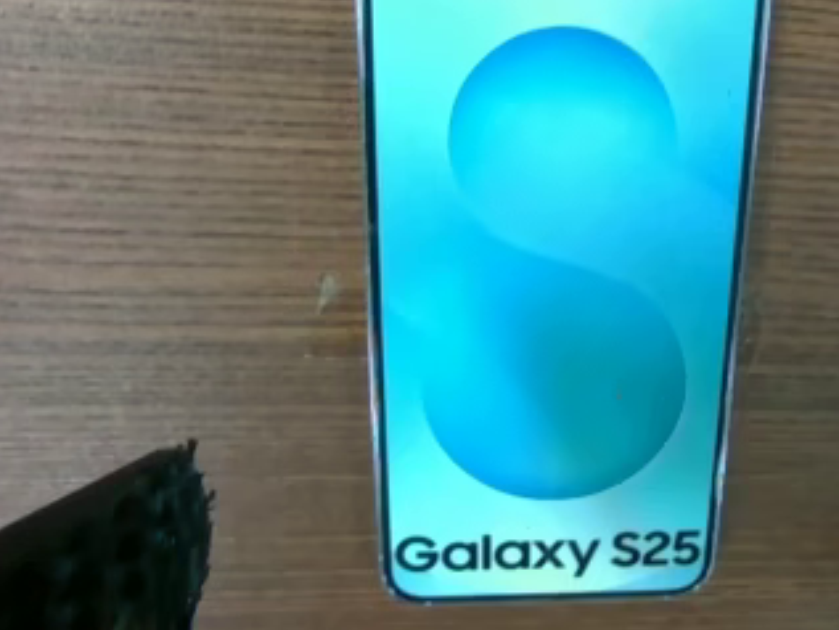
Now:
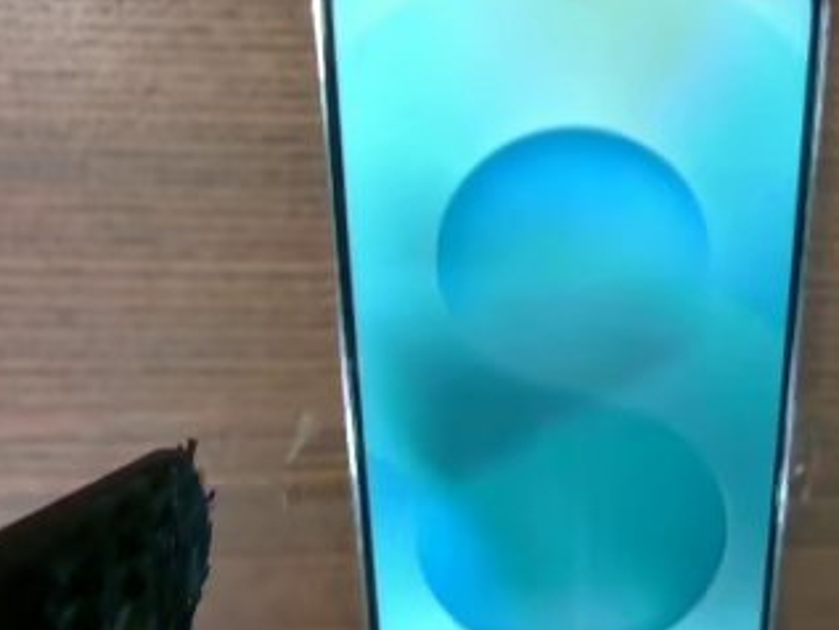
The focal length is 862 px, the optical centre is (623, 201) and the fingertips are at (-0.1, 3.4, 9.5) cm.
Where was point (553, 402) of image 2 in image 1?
[545, 267]
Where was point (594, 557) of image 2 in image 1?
[571, 409]
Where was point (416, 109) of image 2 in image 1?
[436, 9]
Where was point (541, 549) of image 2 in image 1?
[529, 400]
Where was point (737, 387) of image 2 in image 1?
[697, 259]
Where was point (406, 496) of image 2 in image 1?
[416, 349]
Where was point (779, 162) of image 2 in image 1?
[734, 64]
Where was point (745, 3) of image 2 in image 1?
out of view
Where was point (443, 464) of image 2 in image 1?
[450, 321]
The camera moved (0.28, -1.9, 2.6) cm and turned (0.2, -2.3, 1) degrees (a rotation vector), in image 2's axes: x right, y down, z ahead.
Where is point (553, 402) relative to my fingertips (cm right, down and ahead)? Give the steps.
In image 1: (545, 267)
Lens distortion: small
Without the rotation = (545, 267) rotated by (-0.2, 2.3, -1) degrees = (581, 271)
Disparity in y = 271 - 402 = -131 px
Pixels from centre = 271 - 201 = 70 px
Depth = (focal length * move down - pixels from centre * move ahead) / disparity = (862 * (-1.9) - 70 * 2.6) / (-131) = (-1637.8 - 182) / (-131) = -1819.8 / (-131) = 13.9 cm
Right of the camera = (x - centre x) * depth / focal length = (553 - 623) * 13.9 / 862 = -1.1 cm
Down from the camera = (y - centre y) * depth / focal length = (402 - 201) * 13.9 / 862 = 3.2 cm
Offset = (right, down, depth) - fingertips = (-1.1, 3.2, 13.9) - (-0.1, 3.4, 9.5) = (-1.0, -0.2, 4.4) cm
Would closing now pinch that exact spot? no
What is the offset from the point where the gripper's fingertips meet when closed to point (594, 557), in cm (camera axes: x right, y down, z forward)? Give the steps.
In image 1: (571, 409)
Lens distortion: small
Without the rotation = (571, 409) rotated by (-0.2, 2.3, -1) degrees = (609, 412)
Disparity in y = 412 - 557 = -145 px
Pixels from centre = 412 - 201 = 211 px
Depth = (focal length * move down - pixels from centre * move ahead) / disparity = (862 * (-1.9) - 211 * 2.6) / (-145) = (-1637.8 - 548.6) / (-145) = -2186.4 / (-145) = 15.1 cm
Right of the camera = (x - centre x) * depth / focal length = (594 - 623) * 15.1 / 862 = -0.5 cm
Down from the camera = (y - centre y) * depth / focal length = (557 - 201) * 15.1 / 862 = 6.2 cm
Offset = (right, down, depth) - fingertips = (-0.5, 6.2, 15.1) - (-0.1, 3.4, 9.5) = (-0.4, 2.8, 5.6) cm
Would closing now pinch that exact spot? no
